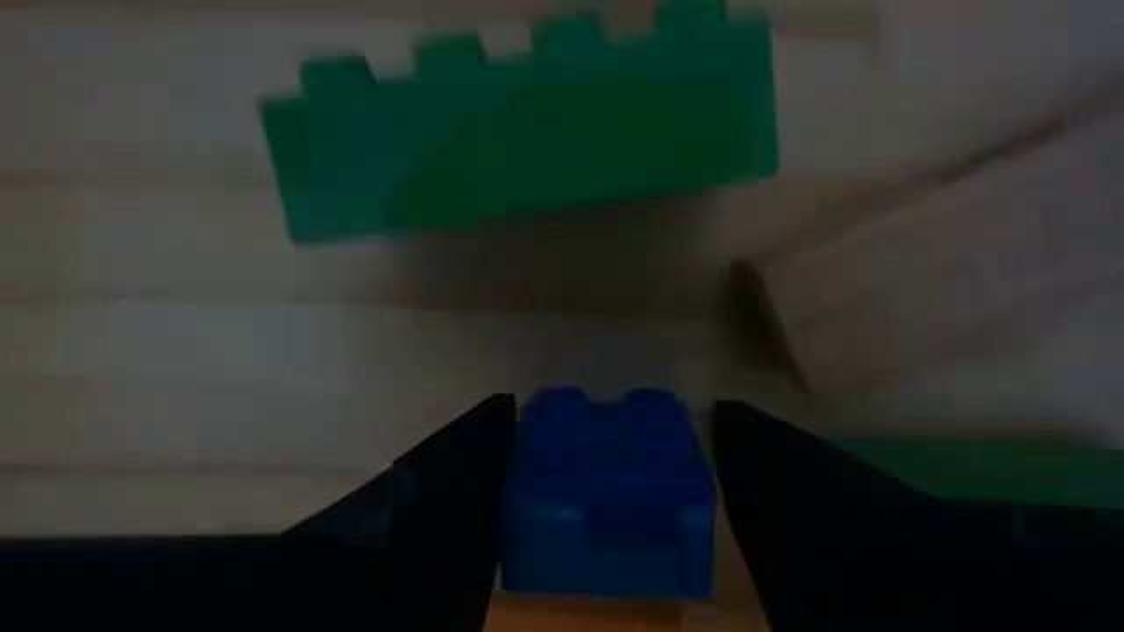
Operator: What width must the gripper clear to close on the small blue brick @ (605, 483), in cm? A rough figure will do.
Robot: 3 cm
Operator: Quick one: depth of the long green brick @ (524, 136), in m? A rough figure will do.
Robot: 0.07 m
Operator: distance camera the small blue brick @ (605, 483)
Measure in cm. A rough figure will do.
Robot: 8 cm
